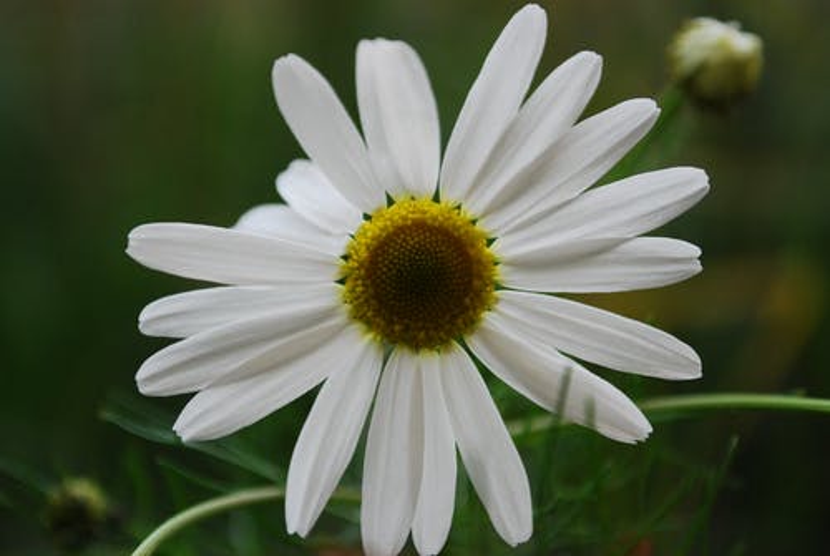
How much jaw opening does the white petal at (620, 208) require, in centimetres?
0.4cm
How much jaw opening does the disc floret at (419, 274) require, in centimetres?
1.2cm
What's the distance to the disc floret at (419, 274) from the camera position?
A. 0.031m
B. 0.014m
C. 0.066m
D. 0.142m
D
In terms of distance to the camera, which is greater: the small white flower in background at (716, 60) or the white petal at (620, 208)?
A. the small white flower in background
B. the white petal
A
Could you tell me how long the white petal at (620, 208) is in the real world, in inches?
0.6in
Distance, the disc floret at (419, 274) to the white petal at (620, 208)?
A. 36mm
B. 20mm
B
